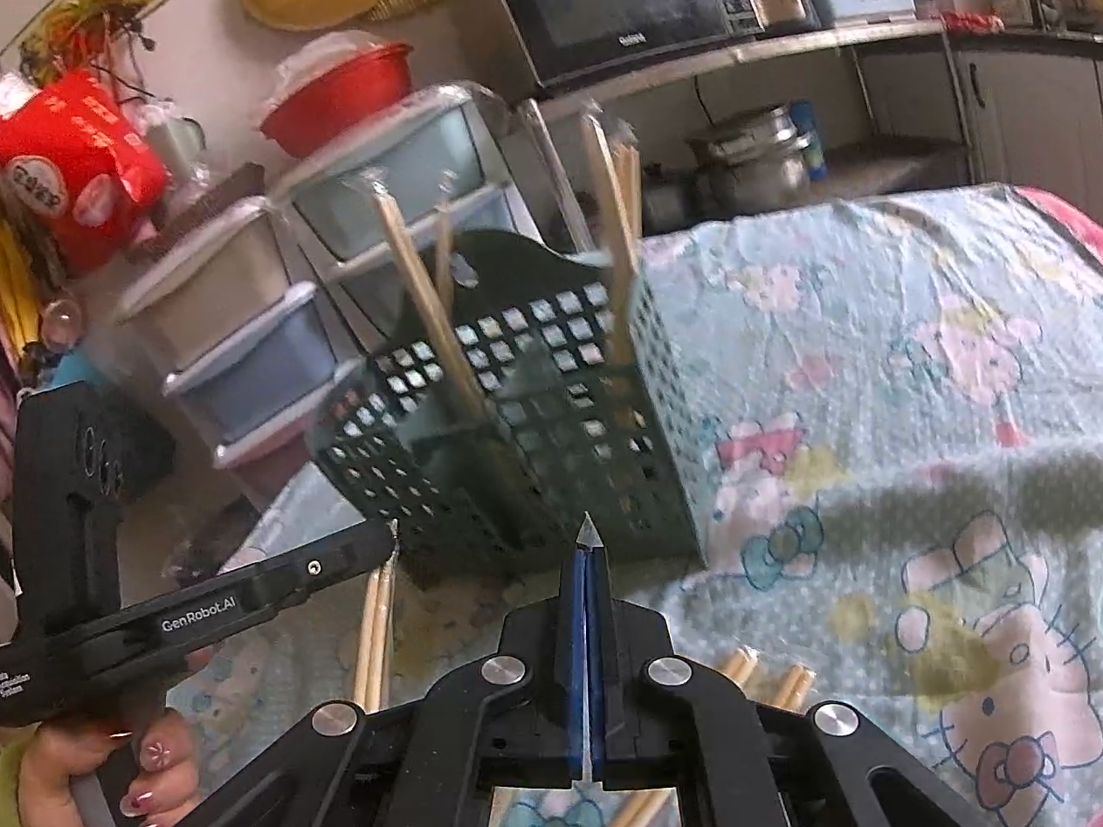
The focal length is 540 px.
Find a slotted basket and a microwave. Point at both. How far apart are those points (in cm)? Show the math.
Slotted basket: pixel (598, 438), depth ≈ 20.7 cm
Microwave: pixel (550, 17), depth ≈ 64.3 cm
Difference in the image plane ≈ 64.1 cm
Depth difference = 64.3 - 20.7 = 43.6 cm
Straight-line distance = √(difference in the image plane² + depth difference²) = √(64.1² + 43.6²) = 77.5 cm
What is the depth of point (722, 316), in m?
0.410
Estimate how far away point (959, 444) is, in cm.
21.9
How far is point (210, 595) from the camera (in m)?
0.122
